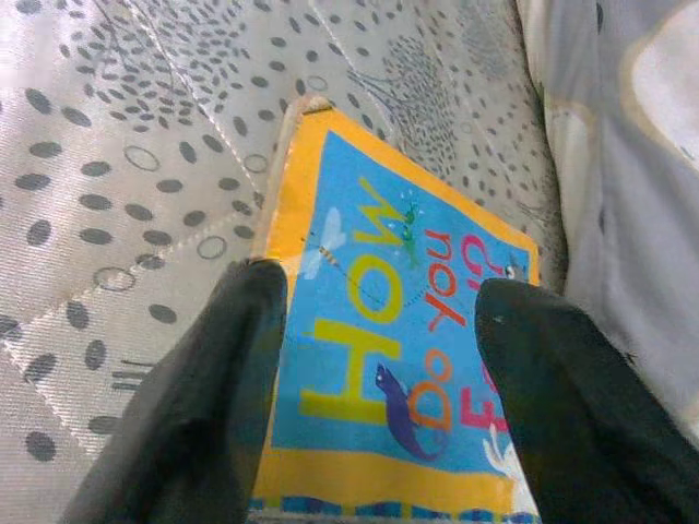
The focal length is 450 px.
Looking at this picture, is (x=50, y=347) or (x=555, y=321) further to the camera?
(x=50, y=347)

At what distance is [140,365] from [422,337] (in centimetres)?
10.1

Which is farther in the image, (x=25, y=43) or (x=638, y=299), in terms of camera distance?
(x=638, y=299)

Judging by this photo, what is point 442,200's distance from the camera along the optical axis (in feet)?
0.737

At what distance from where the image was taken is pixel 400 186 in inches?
8.02

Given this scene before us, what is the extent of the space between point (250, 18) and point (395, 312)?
0.459 feet

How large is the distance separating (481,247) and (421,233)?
5.1cm

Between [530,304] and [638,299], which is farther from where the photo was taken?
[638,299]

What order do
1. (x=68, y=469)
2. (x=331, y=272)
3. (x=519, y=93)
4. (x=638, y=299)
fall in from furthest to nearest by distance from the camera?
(x=519, y=93), (x=638, y=299), (x=331, y=272), (x=68, y=469)

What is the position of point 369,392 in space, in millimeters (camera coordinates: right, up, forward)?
(6, -44, 152)

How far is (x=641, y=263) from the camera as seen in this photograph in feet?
0.891

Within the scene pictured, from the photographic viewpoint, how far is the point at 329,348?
0.147 metres

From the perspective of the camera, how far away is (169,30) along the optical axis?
0.168m

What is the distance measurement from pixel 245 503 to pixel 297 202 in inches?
4.41

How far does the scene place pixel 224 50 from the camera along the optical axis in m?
0.178

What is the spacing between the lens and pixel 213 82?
17.1 cm

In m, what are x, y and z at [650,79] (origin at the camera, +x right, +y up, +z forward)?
(0.196, 0.121, 0.293)

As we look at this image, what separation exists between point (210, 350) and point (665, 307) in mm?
271

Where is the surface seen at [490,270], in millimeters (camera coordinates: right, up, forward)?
(72, -4, 234)

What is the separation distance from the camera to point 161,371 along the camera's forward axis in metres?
0.066

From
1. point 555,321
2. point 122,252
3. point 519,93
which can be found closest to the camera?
point 555,321

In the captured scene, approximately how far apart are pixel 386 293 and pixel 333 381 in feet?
0.140

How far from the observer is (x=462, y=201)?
238mm
